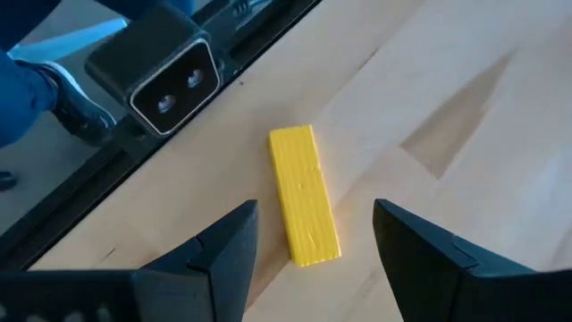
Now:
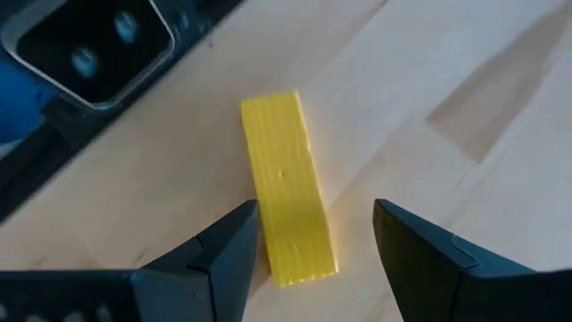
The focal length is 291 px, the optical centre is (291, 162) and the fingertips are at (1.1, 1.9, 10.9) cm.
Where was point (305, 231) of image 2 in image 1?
[317, 226]
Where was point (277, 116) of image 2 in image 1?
[297, 144]
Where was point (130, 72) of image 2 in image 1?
[188, 107]
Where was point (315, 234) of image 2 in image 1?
[324, 228]
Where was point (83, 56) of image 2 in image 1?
[164, 99]
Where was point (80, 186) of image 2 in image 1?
[143, 191]
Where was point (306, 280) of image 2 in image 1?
[318, 262]
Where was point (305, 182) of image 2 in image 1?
[317, 192]
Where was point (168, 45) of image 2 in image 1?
[216, 87]
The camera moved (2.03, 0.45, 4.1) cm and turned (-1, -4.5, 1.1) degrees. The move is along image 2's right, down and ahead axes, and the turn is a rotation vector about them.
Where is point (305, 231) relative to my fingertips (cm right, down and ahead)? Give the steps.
Same point in image 1: (317, 226)
Lens distortion: small
Corrected for the turn = (317, 226) rotated by (1, 4.5, -1.1) degrees = (341, 221)
Parallax in x = 341 − 305 = 36 px
Pixels from centre = 341 − 291 = 50 px
Depth = (focal length × move right − pixels from centre × move ahead) ÷ parallax = (291 × 2.03 − 50 × 4.1) ÷ 36 = (590.73 − 205) ÷ 36 = 385.73 ÷ 36 = 10.7 cm
Right of the camera = (x − centre x) × depth ÷ focal length = (305 − 291) × 10.7 ÷ 291 = 0.5 cm
Down from the camera = (y − centre y) × depth ÷ focal length = (231 − 162) × 10.7 ÷ 291 = 2.5 cm
Offset = (right, down, depth) − fingertips = (0.5, 2.5, 10.7) − (1.1, 1.9, 10.9) = (-0.6, 0.6, -0.2) cm
Would the fingertips close on that exact spot? yes
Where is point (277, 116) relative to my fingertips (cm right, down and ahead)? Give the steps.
Same point in image 1: (297, 144)
Lens distortion: small
Corrected for the turn = (297, 144) rotated by (1, 4.5, -1.1) degrees = (320, 138)
Parallax in x = 320 − 277 = 43 px
Pixels from centre = 320 − 291 = 29 px
Depth = (focal length × move right − pixels from centre × move ahead) ÷ parallax = (291 × 2.03 − 29 × 4.1) ÷ 43 = (590.73 − 118.9) ÷ 43 = 471.83 ÷ 43 = 11.0 cm
Right of the camera = (x − centre x) × depth ÷ focal length = (277 − 291) × 11.0 ÷ 291 = -0.5 cm
Down from the camera = (y − centre y) × depth ÷ focal length = (116 − 162) × 11.0 ÷ 291 = -1.7 cm
Offset = (right, down, depth) − fingertips = (-0.5, -1.7, 11.0) − (1.1, 1.9, 10.9) = (-1.6, -3.6, 0.1) cm
Would the fingertips close on that exact spot? no
